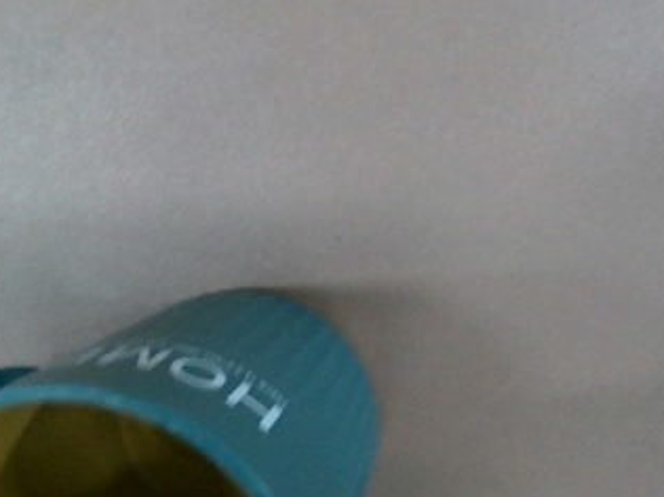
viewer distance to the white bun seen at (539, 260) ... no white bun in view
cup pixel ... (135, 485)
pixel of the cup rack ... cup rack not found
